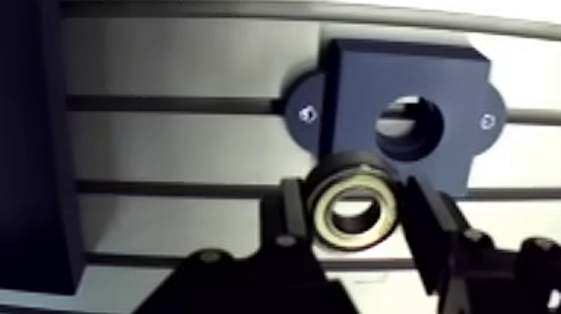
(1) How far into the scene is the spot at (313, 91), counting from the camera?
Solution: ~273 mm
(2) How far into the scene is the spot at (65, 27), counting from the camera?
Solution: ~259 mm
(3) How far into the scene is the spot at (323, 18), counting from the camera?
Solution: ~269 mm
(4) How far into the scene is the spot at (440, 104), counting from the camera?
Solution: ~262 mm
(5) How far into the scene is the spot at (392, 251), counting from the camera?
Solution: ~331 mm
(6) How far into the scene is the spot at (214, 117), counting from the camera?
Solution: ~286 mm
